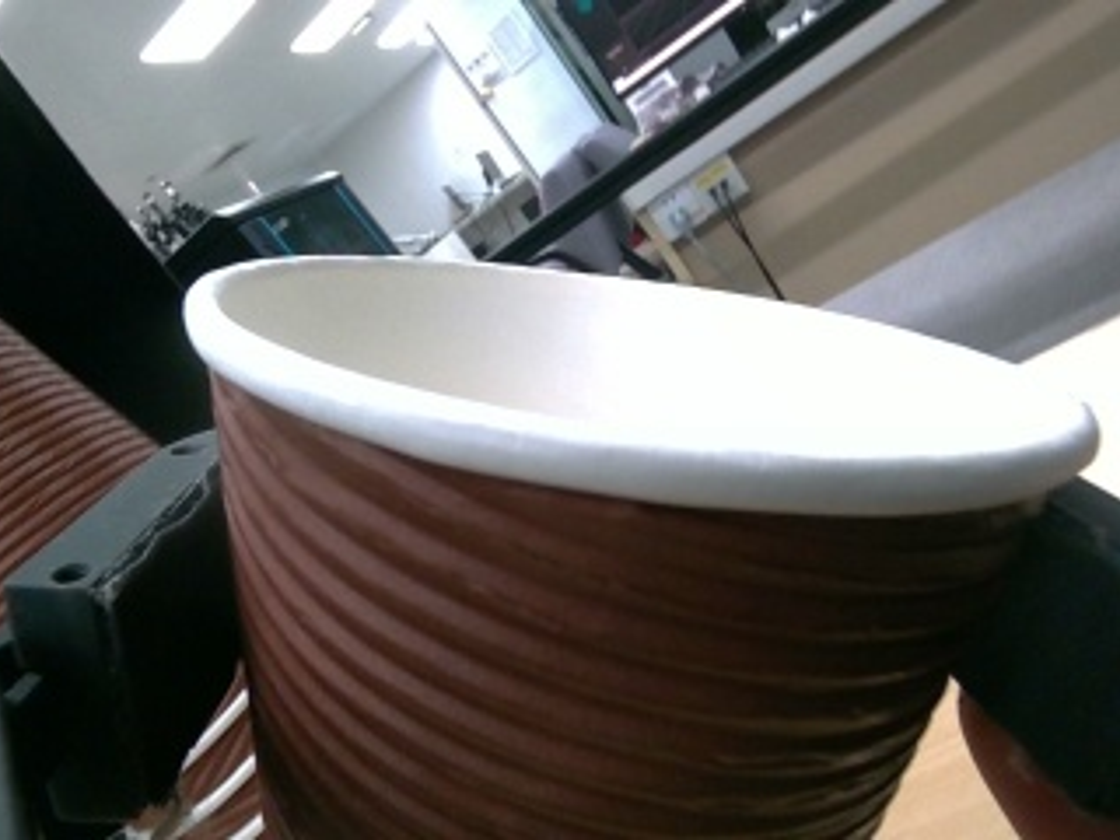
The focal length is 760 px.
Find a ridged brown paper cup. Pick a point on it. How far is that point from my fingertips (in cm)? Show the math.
Where the fingertips would meet: at (579, 463), depth ≈ 11.2 cm
Ridged brown paper cup: at (621, 579), depth ≈ 5.0 cm
Ahead = object depth - fingertip depth = 5.0 - 11.2 = -6.2 cm
Right of the fingertips ≈ -0.2 cm
Down from the fingertips ≈ 0.4 cm
Distance = √(ahead² + right² + down²) = √((-6.2)² + (-0.2)² + 0.4²) = 6.2 cm
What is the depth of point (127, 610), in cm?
6.5
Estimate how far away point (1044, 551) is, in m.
0.070
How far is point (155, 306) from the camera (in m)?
1.414
